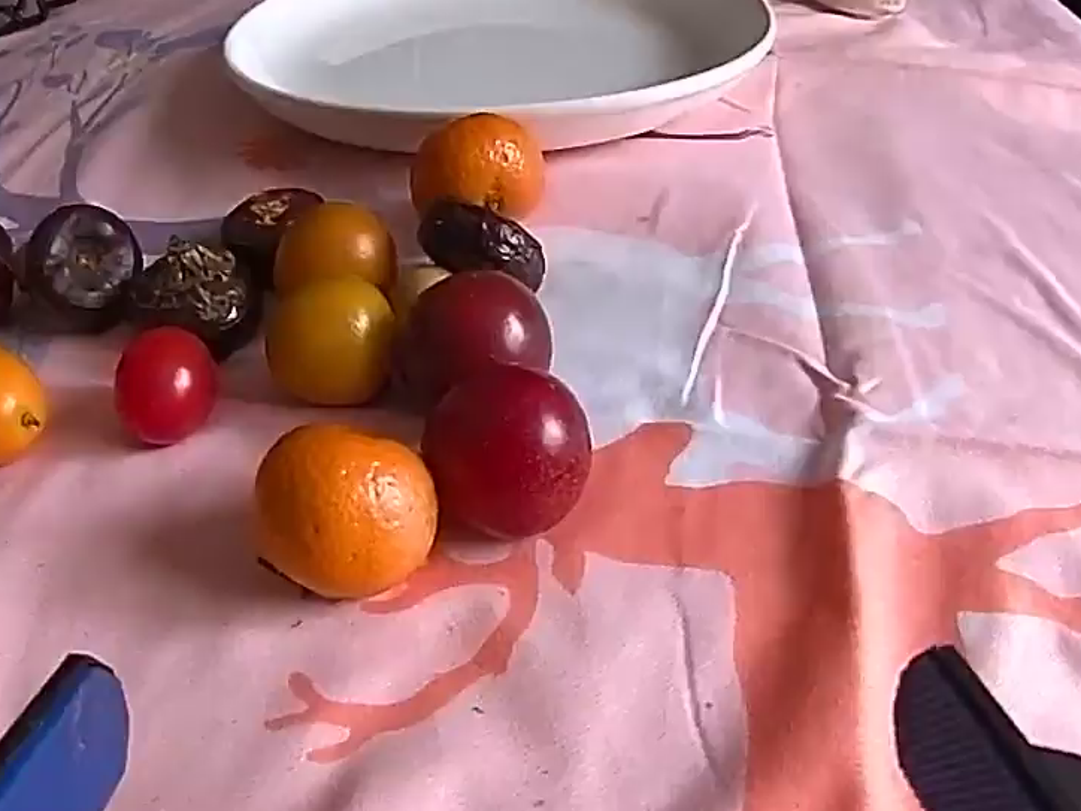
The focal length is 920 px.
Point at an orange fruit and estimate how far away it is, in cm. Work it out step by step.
Position in the image: (344, 504)
Edges: (254, 511), (436, 511)
Size in the image = 436 − 254 = 182 px
True size ≈ 3.9 cm
Distance from the camera = focal length × true size / size in the image = 920 × 3.9 / 182 = 19.7 cm
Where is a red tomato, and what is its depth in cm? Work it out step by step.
Position in the image: (169, 369)
Edges: (165, 327), (165, 444)
Size in the image = 444 − 327 = 117 px
True size ≈ 3.2 cm
Distance from the camera = focal length × true size / size in the image = 920 × 3.2 / 117 = 25.2 cm
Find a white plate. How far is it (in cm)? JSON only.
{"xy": [584, 39], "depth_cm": 43.7}
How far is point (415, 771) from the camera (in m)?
0.169
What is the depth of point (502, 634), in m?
0.193
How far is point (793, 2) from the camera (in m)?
0.500
